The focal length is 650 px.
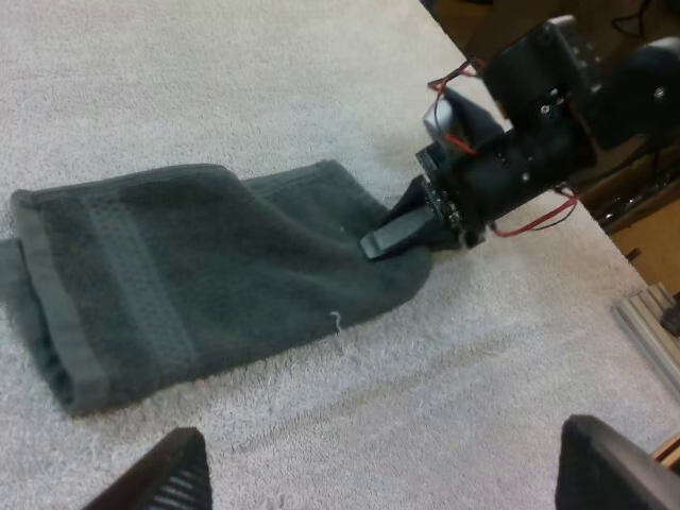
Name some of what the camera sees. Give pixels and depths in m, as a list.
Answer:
- towel (202, 277): 0.401 m

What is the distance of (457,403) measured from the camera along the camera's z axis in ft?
1.435

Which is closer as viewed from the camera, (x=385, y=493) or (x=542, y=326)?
(x=385, y=493)

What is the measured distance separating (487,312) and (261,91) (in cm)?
26.5

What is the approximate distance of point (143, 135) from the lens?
1.532ft

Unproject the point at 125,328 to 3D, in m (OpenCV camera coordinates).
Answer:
(-0.121, 0.033, 0.349)

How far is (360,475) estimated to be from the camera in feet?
1.235

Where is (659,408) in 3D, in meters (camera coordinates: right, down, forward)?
(0.243, 0.113, 0.517)

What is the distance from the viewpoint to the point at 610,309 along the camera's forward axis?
569 millimetres

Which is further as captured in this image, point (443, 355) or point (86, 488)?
point (443, 355)

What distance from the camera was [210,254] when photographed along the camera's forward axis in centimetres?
41.3

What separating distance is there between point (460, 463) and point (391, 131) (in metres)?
0.315

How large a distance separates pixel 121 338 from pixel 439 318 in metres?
0.230

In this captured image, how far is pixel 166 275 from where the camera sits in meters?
0.390

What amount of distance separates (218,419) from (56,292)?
11.0 centimetres

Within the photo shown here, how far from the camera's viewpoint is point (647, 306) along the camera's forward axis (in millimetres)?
573

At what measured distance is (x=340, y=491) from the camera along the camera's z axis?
0.366 m

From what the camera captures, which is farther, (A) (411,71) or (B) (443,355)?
(A) (411,71)
